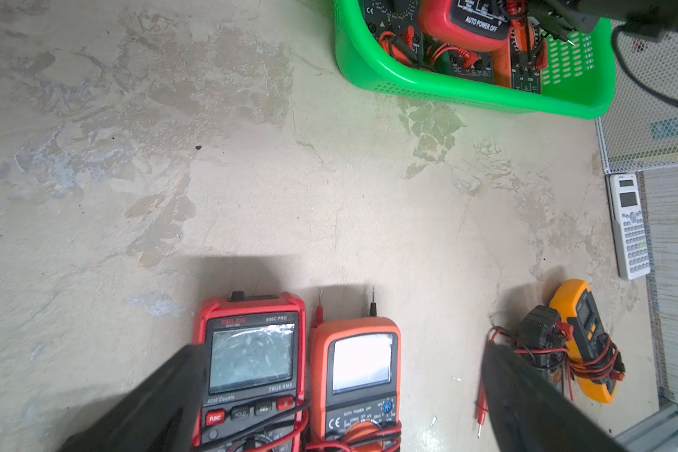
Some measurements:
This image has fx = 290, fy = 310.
Query: can u tell if the red multimeter at x=251, y=330 is left or right of gripper
Result: Left
Query: What lateral offset separates the orange meter at x=355, y=347 from the gripper's fingertips, in cm?
Result: 0.8 cm right
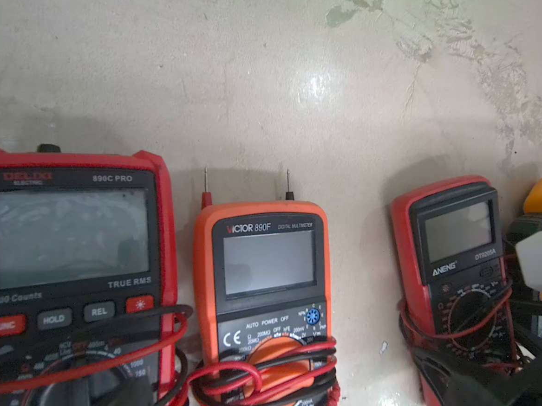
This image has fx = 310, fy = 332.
Query: can u tell if the red-and-black multimeter at x=446, y=217 is left or right of gripper
Result: Right
Query: What lateral offset separates the orange meter at x=260, y=244 from the gripper's fingertips, in cm?
Result: 2.2 cm left
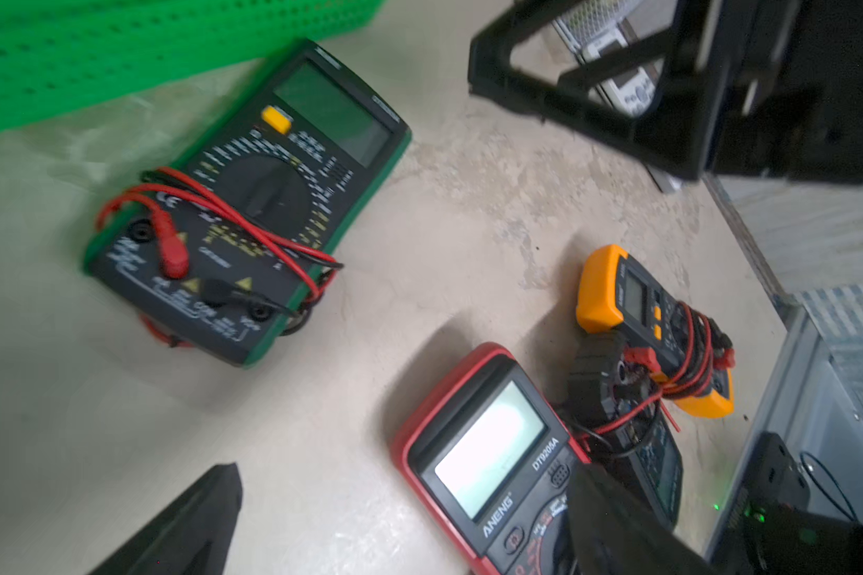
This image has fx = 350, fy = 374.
Query: can u tell if the orange multimeter at x=623, y=299 is left or right of gripper
Result: Right
Query: What lateral offset separates the green basket at x=34, y=48 from the gripper's fingertips, in cm?
Result: 13.7 cm left
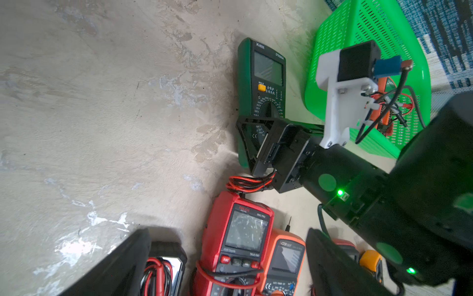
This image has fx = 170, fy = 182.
Query: can u tell if the red meter at x=237, y=231 is left or right of gripper
Result: Right
Query: What lateral offset separates the green-edged multimeter at x=261, y=63 from the gripper's fingertips, in cm?
Result: 4.9 cm right
